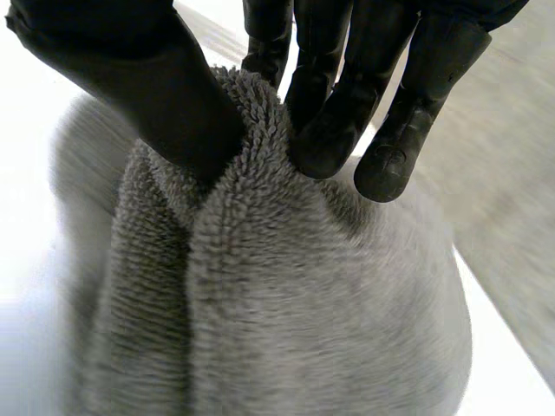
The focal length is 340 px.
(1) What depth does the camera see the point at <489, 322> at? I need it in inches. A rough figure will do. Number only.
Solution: 20
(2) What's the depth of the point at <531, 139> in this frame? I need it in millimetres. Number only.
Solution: 557
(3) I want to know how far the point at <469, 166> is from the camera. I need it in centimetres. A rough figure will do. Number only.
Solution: 62
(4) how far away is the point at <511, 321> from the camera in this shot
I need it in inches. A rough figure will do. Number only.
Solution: 22
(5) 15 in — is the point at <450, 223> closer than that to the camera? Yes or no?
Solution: no
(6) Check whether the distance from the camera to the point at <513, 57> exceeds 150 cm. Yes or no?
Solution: no
